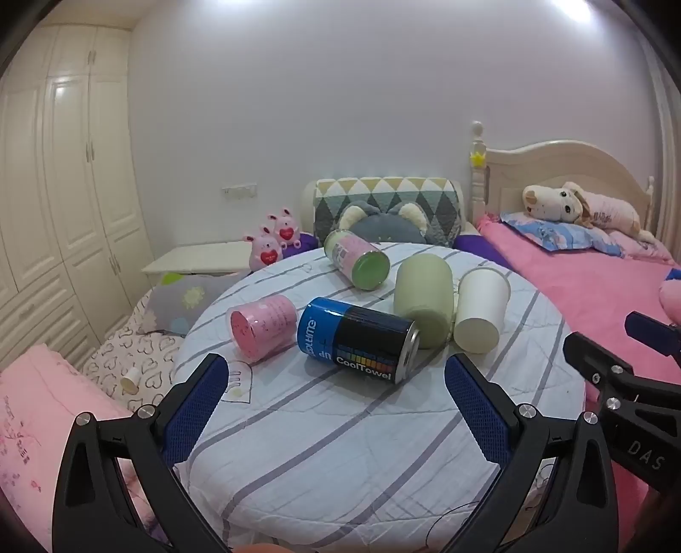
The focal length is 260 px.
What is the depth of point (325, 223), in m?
1.134
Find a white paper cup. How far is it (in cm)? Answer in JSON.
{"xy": [479, 312], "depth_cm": 23.4}
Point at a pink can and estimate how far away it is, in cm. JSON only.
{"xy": [261, 332], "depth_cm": 25.3}
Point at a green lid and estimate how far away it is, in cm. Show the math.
Pixel: (372, 271)
Opposite edges: (361, 289), (380, 251)
Apparent size = √((380 − 361)² + (289 − 251)²) = 42 px
Real size ≈ 6.2 cm
Distance = focal length × real size ÷ apparent size = 260 × 6.2 ÷ 42 = 38.4 cm
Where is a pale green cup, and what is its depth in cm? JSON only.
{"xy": [422, 304], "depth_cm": 25.4}
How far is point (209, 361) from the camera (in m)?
0.096
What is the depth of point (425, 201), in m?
1.052
